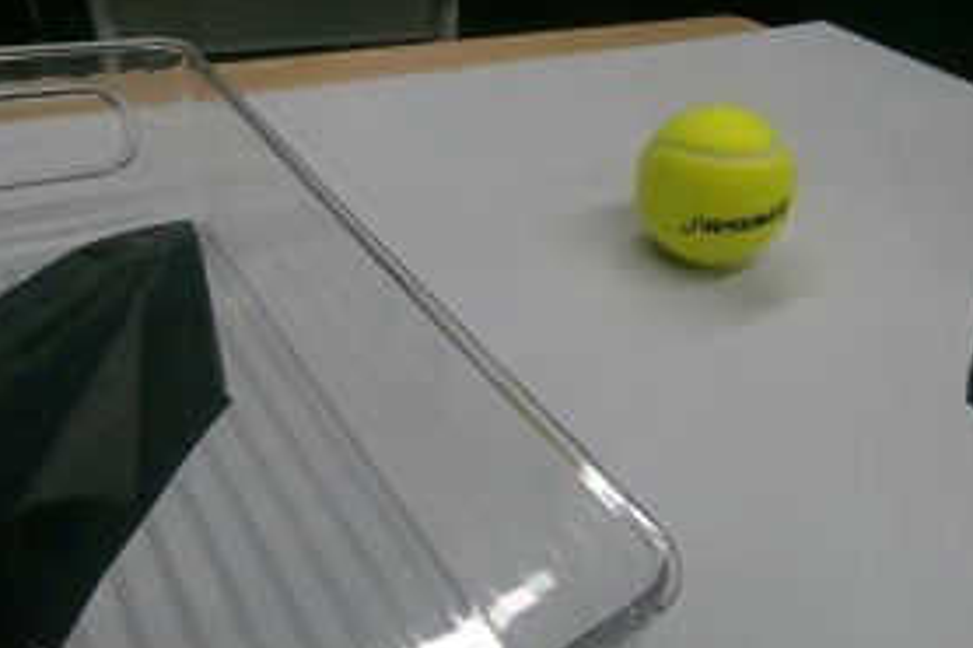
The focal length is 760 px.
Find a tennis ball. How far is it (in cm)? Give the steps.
Location: (715, 169)
Edges: (715, 106), (715, 264)
Apparent span = 264 - 106 = 158 px
Physical span ≈ 6.3 cm
Depth = focal length · physical span / apparent span = 760 · 6.3 / 158 = 30.3 cm
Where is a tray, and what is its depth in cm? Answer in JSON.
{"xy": [393, 558], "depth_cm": 19.0}
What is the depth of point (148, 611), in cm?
17.0
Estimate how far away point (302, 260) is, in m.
0.22
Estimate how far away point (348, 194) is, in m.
0.34
